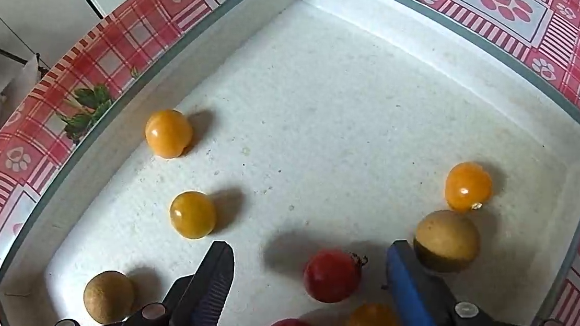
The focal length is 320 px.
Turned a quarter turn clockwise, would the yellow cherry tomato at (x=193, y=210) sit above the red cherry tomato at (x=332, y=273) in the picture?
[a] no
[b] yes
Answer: [b] yes
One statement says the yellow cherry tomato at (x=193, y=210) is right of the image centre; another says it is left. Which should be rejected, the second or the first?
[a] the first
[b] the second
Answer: [a] the first
